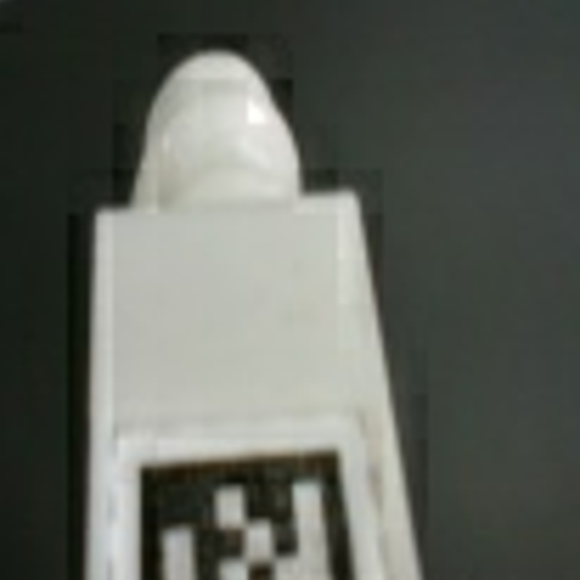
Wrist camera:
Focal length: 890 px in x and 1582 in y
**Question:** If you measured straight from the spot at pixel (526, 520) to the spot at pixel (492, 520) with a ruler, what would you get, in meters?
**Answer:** They're about 0.008 meters apart.

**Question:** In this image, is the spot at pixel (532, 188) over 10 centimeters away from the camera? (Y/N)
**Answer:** Y.

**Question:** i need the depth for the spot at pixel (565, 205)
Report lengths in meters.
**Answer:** Depth: 0.209 meters.

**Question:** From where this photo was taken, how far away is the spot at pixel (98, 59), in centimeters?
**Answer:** 18.9 centimeters, roughly.

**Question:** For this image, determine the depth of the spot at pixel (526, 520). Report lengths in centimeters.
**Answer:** 18.7 centimeters, roughly.

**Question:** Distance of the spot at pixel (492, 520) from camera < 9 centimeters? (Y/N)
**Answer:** N.

